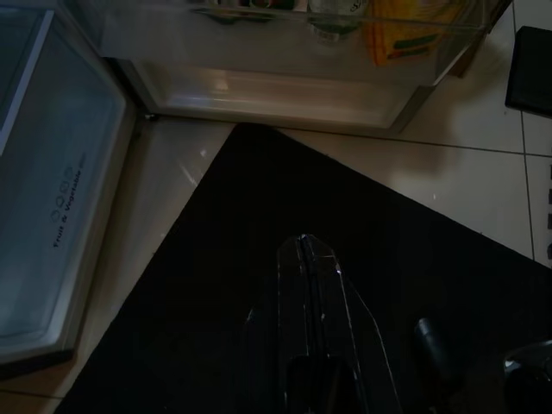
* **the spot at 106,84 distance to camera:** 23.4 inches
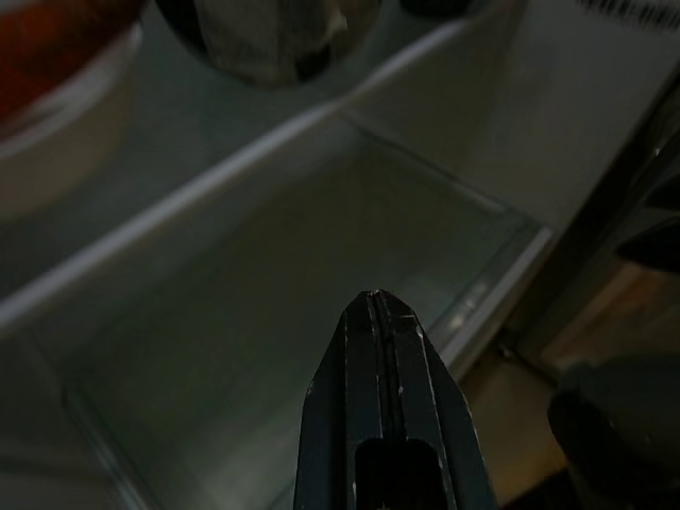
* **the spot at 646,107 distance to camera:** 12.7 inches
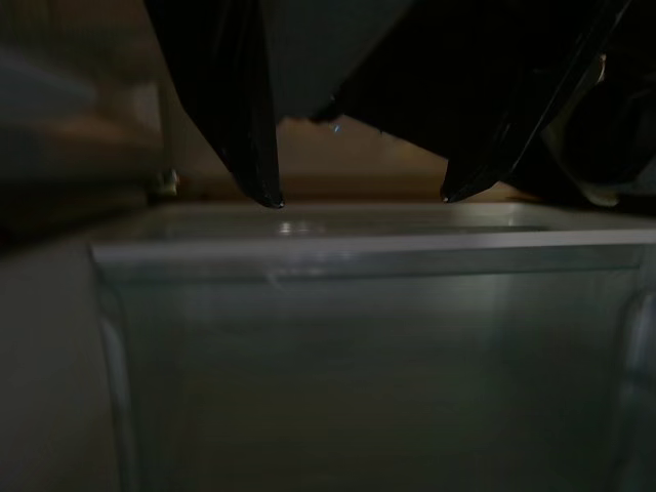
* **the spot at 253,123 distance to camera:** 3.1 inches
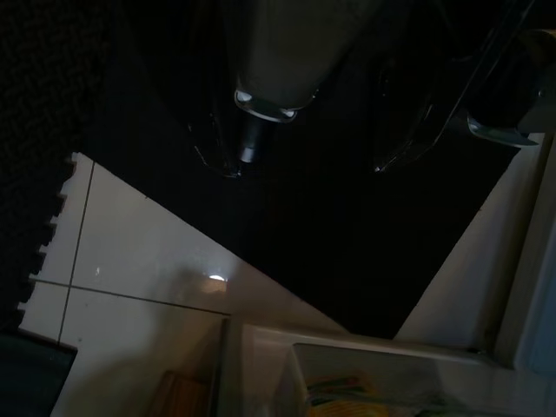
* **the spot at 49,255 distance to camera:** 22.8 inches
